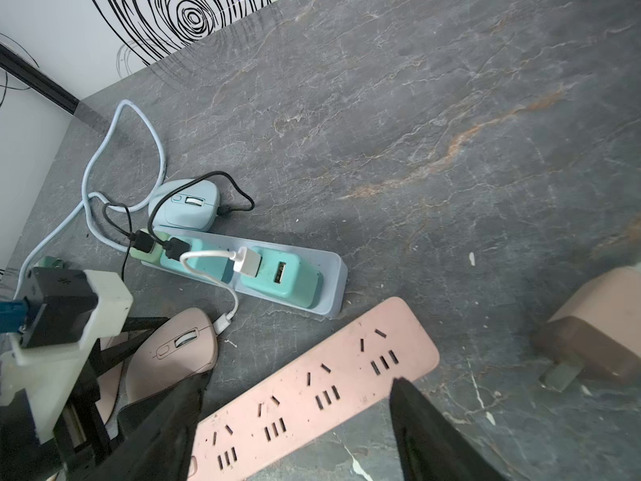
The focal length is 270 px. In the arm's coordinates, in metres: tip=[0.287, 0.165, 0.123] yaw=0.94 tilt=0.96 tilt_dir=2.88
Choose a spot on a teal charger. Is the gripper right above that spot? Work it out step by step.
Teal charger: at (285, 279)
Going straight down, the gripper lands at: (361, 380)
Gap right in the image: about -0.028 m
Gap up in the image: about 0.052 m
Image right, in the arm's axes = (cos(yaw), sin(yaw)) = (cos(0.94), sin(0.94)) = (0.590, 0.808)
Image up, in the arm's axes = (-sin(yaw), cos(yaw)) = (-0.808, 0.590)
Move = gap right * image right + gap up * image up = -0.028 * (0.590, 0.808) + 0.052 * (-0.808, 0.590) = (-0.059, 0.008) m
Goal = tip + move = (0.287, 0.165) + (-0.059, 0.008) = (0.228, 0.173) m
Distance to move = sqrt((-0.059)^2 + 0.008^2) = 0.060 m
Lined up (within 0.02 m)? 0.060 >= 0.02, so no
